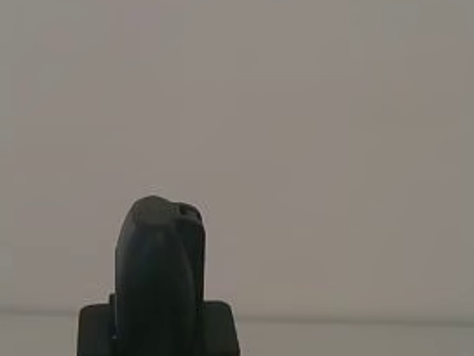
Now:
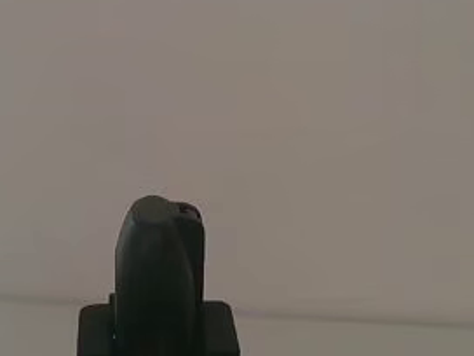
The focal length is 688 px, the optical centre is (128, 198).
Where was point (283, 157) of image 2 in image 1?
[141, 172]
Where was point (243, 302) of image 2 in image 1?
hidden
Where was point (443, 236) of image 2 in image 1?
[276, 240]
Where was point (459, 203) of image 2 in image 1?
[288, 212]
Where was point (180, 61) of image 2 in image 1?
[48, 83]
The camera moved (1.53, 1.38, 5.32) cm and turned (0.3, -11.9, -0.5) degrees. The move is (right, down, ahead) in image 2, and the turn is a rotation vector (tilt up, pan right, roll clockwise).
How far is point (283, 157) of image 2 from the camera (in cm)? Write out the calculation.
Match in image 1: (141, 172)
Lens distortion: small
With the camera's turn undone = (141, 172) rotated by (-0.3, 11.9, 0.5) degrees = (287, 176)
Shift in y = 176 − 157 = 19 px
Pixels from centre = 176 − 198 = -22 px
Depth = (focal length × move down − pixels from centre × move ahead) ÷ shift = (688 × 1.38 − (-22) × 5.32) ÷ 19 = (949.44 − (-117.04)) ÷ 19 = 1066.48 ÷ 19 = 56.1 cm
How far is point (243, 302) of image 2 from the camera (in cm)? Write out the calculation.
Match in image 1: hidden, so can't triangulate
Estimated depth ≈ 65.7 cm
